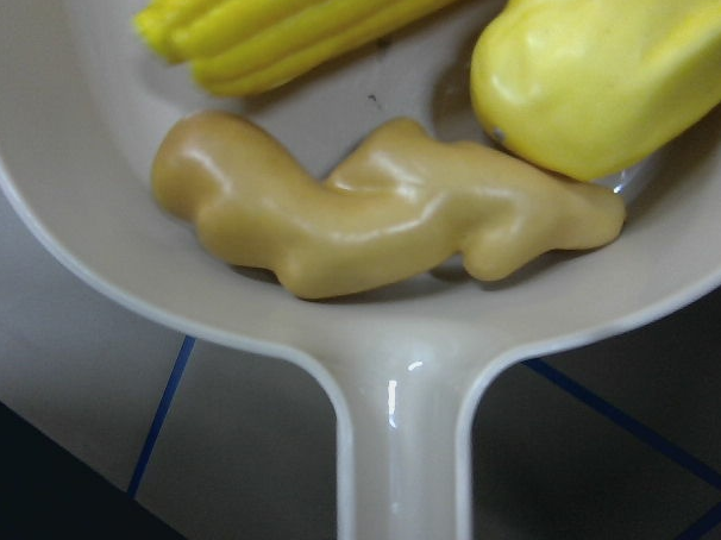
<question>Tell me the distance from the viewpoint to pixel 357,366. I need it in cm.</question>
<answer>Approximately 14.2 centimetres</answer>
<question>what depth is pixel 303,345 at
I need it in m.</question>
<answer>Approximately 0.140 metres</answer>
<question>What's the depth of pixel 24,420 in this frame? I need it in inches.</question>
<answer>Approximately 23.8 inches</answer>
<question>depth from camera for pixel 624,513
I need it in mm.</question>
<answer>Approximately 387 millimetres</answer>
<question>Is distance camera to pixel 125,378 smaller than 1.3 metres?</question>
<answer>Yes</answer>
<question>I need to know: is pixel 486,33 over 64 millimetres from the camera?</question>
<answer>Yes</answer>
